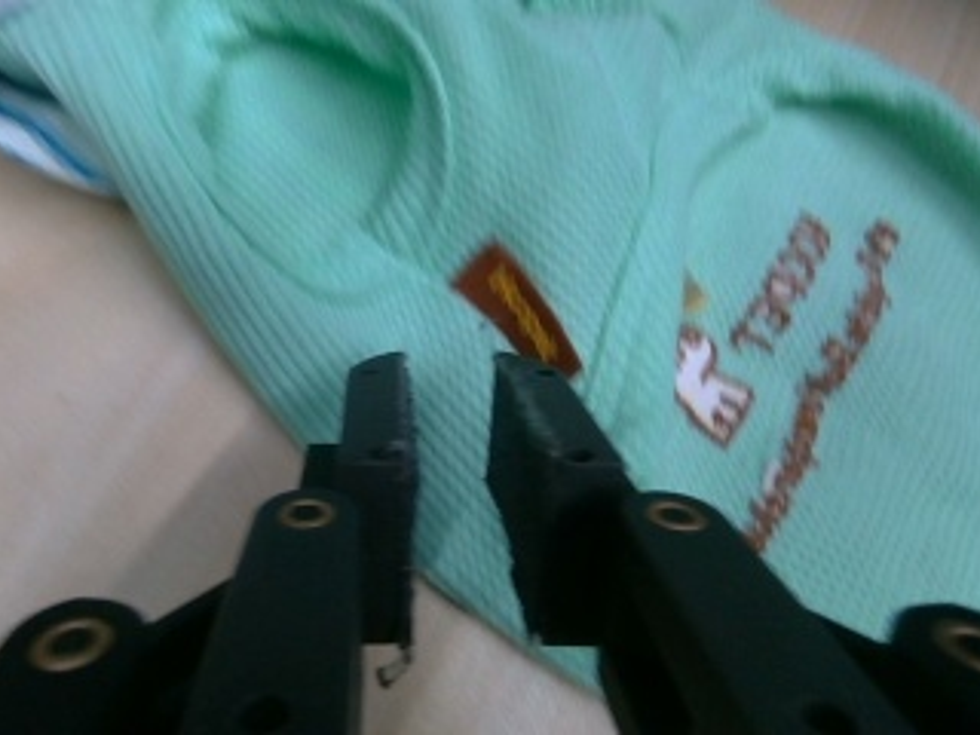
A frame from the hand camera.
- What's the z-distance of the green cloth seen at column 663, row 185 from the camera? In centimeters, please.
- 14.3 cm
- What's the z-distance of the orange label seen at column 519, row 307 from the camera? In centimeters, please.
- 11.8 cm
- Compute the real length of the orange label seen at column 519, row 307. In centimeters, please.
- 2.7 cm
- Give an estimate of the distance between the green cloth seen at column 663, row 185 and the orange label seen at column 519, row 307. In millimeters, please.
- 53 mm
